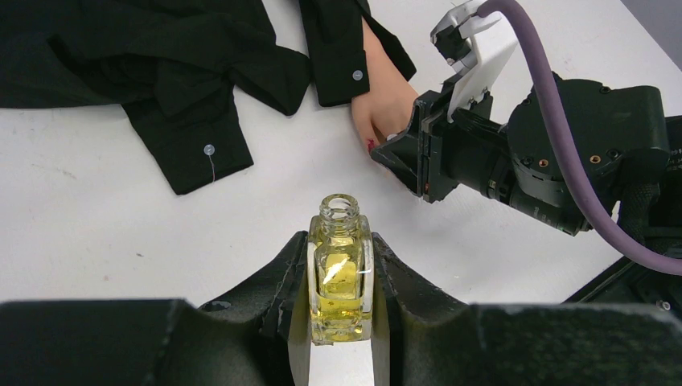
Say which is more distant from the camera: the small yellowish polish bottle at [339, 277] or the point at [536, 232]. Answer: The point at [536, 232] is further.
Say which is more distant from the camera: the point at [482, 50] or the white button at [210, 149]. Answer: The white button at [210, 149] is further.
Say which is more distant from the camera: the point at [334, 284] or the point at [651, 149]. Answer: The point at [651, 149] is further.
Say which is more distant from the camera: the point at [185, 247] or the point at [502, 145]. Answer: The point at [185, 247] is further.
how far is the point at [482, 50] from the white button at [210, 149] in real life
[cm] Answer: Around 28.6 centimetres, point to point.
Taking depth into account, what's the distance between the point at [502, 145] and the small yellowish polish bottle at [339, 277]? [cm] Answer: Straight line: 19.8 centimetres.
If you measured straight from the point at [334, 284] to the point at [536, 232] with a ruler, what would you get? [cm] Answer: Somewhere around 39.5 centimetres.
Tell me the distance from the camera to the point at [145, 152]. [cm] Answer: 37.9 centimetres.
